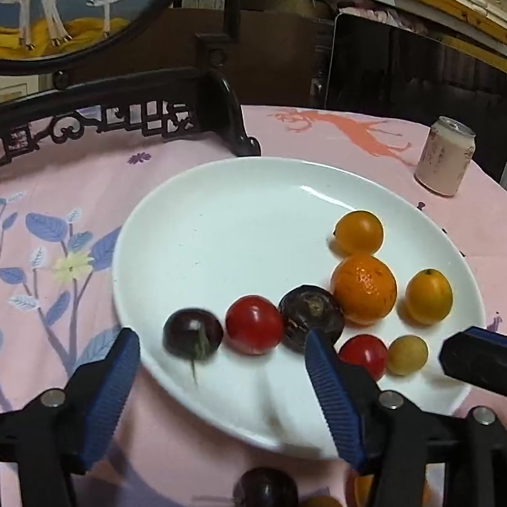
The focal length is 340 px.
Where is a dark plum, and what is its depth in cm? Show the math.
Location: (192, 332)
Edges: (164, 325), (220, 343)
Apparent span = sqrt((220 - 164)**2 + (343 - 325)**2) = 59 px
Actual span ~ 3.0 cm
Depth = focal length * actual span / apparent span = 340 * 3.0 / 59 = 17.3 cm
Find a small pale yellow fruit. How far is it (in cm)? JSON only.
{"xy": [407, 355], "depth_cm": 16.3}
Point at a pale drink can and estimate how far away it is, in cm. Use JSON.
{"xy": [445, 156], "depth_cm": 33.0}
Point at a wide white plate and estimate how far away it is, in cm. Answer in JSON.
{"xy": [222, 205], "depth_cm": 27.7}
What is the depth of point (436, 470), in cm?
13.0
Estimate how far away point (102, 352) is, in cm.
17.9
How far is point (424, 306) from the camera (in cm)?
18.8
